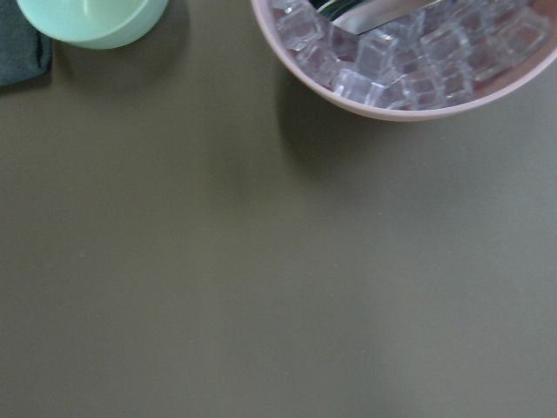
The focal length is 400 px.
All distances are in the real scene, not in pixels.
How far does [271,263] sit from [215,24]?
21.2 centimetres

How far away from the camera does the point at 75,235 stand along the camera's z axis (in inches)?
14.20

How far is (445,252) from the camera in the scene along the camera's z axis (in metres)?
0.31

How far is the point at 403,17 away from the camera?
267mm

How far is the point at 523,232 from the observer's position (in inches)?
11.89

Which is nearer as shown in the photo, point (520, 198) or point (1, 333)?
point (520, 198)

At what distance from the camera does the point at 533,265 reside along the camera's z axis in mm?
299

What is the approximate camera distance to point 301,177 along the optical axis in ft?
1.09

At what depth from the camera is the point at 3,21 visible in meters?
0.38

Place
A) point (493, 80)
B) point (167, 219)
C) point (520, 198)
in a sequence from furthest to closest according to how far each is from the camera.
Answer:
1. point (167, 219)
2. point (520, 198)
3. point (493, 80)

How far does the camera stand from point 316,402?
0.32 metres

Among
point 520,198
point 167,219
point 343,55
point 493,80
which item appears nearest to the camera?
point 493,80

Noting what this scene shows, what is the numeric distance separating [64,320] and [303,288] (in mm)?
215

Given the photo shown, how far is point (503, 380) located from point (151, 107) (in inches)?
14.10

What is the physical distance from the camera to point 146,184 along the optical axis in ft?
1.16

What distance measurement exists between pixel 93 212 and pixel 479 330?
33.3cm

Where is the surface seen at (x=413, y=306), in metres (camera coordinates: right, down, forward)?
(0.104, 0.077, 0.311)

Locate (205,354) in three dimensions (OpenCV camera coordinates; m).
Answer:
(-0.061, 0.123, 0.335)

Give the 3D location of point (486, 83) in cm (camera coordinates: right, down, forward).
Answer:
(13.3, -8.0, 25.8)

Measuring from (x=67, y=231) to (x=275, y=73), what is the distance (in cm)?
23.2

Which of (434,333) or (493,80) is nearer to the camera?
(493,80)

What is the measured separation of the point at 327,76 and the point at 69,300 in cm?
29.2

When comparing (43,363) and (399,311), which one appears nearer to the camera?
(399,311)
